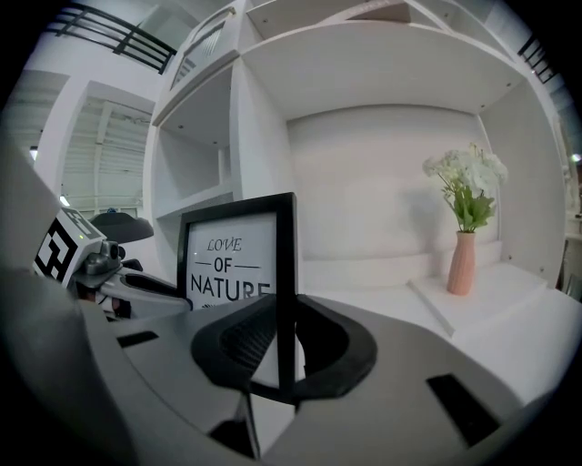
Query: Tell me the distance between the spot at pixel column 210, row 197 and the spot at pixel column 192, row 116. [centimetres]
Result: 27.7
Query: Which is the more distant of the spot at pixel column 210, row 197 and the spot at pixel column 300, row 110?
Result: spot at pixel column 300, row 110
Query: Tell me if the spot at pixel column 414, row 278 is nearer to the camera than 10 centimetres. Yes or no?
Result: No.
Query: what is distance of the spot at pixel column 192, row 116 to the camera
[centimetres]
Result: 23.9
Query: Compute the depth of the spot at pixel column 323, row 215 in camera coordinates. [centimetres]
Result: 36.6
